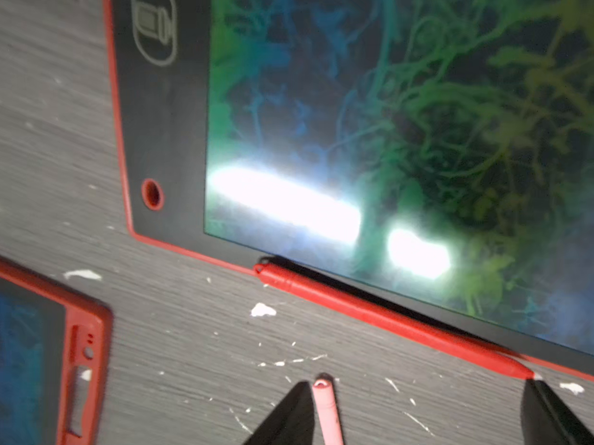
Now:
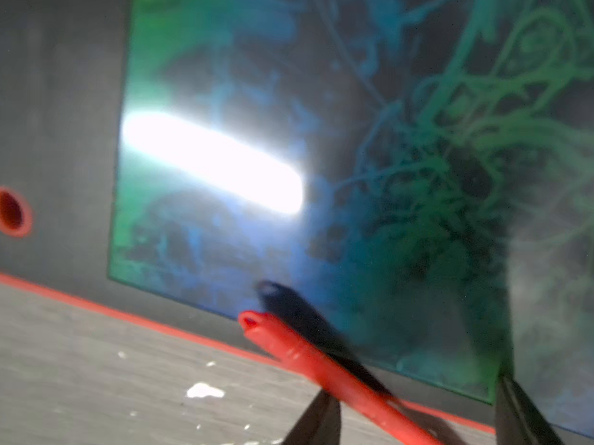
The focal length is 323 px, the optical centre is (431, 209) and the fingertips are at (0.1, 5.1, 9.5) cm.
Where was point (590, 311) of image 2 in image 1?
[526, 223]
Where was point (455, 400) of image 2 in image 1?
[442, 313]
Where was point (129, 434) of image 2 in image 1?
[213, 352]
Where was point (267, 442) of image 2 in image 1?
[309, 359]
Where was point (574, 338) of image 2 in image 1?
[521, 249]
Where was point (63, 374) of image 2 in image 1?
[173, 299]
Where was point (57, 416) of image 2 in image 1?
[168, 336]
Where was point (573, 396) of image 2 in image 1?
[538, 305]
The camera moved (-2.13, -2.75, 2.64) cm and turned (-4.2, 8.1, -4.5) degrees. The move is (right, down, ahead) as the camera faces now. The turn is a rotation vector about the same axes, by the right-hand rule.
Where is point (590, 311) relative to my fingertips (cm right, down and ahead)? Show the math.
Match in image 1: (526, 223)
Lens distortion: small
Without the rotation = (526, 223) rotated by (4.2, -8.1, 4.5) degrees = (478, 205)
Shift in x = 478 − 590 = -112 px
Pixels from centre = 478 − 431 = 47 px
Depth = (focal length × move right − pixels from centre × move ahead) ÷ shift = (323 × (-2.13) − 47 × 2.64) ÷ (-112) = (-687.99 − 124.08) ÷ (-112) = -812.07 ÷ (-112) = 7.3 cm
Right of the camera ≈ 3.6 cm
Down from the camera ≈ 2.1 cm
Offset = (right, down, depth) − fingertips = (3.6, 2.1, 7.3) − (0.1, 5.1, 9.5) = (3.5, -3.0, -2.2) cm
Is that point where the fingertips would close? no
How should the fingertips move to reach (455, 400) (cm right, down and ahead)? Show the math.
Match in image 1: (442, 313)
Lens distortion: small
Without the rotation = (442, 313) rotated by (4.2, -8.1, 4.5) degrees = (389, 287)
Shift in y = 287 − 400 = -113 px
Pixels from centre = 287 − 209 = 78 px
Depth = (focal length × move down − pixels from centre × move ahead) ÷ shift = (323 × (-2.75) − 78 × 2.64) ÷ (-113) = (-888.25 − 205.92) ÷ (-113) = -1094.17 ÷ (-113) = 9.7 cm
Right of the camera ≈ 0.7 cm
Down from the camera ≈ 5.3 cm
Offset = (right, down, depth) − fingertips = (0.7, 5.3, 9.7) − (0.1, 5.1, 9.5) = (0.6, 0.2, 0.2) cm
Is that point where the fingertips would close? yes
